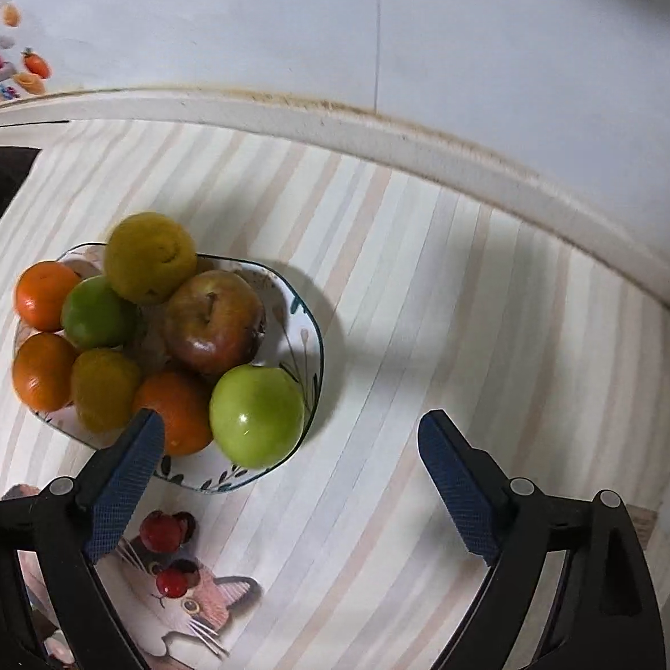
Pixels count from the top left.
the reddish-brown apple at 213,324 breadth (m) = 0.06
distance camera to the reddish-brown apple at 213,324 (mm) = 192
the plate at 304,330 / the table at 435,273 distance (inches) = 4
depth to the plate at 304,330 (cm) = 22
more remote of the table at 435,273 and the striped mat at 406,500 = table
